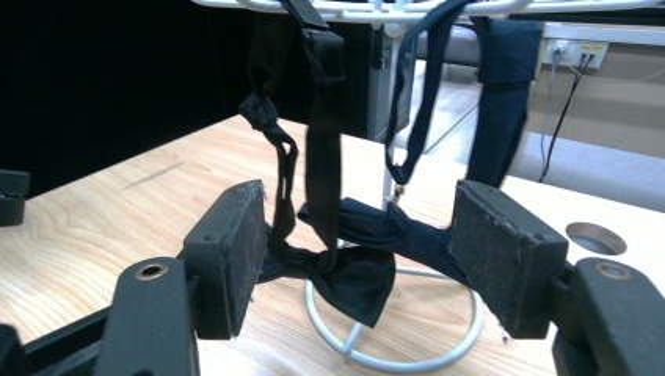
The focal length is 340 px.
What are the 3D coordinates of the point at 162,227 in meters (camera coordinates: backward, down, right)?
(-0.348, 0.041, -0.173)

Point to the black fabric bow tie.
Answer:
(345, 274)

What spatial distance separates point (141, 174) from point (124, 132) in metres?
0.786

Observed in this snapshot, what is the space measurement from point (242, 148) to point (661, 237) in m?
0.494

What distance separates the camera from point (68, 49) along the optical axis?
0.897 meters

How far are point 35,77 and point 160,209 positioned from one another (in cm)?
79.9

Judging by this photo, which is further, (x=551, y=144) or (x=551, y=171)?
(x=551, y=171)

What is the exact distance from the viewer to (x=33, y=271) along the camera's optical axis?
29.7 cm

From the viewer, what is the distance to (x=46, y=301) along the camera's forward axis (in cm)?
26.9

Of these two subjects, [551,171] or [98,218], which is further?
[551,171]

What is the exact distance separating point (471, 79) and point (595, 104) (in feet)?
7.073

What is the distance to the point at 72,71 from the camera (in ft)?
3.016

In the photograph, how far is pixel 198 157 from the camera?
1.574 feet

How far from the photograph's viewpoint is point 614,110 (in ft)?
3.787

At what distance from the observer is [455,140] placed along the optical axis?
2.038 metres

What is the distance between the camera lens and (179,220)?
357mm

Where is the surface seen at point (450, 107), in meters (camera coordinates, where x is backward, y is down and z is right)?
(-2.525, -0.597, 0.884)
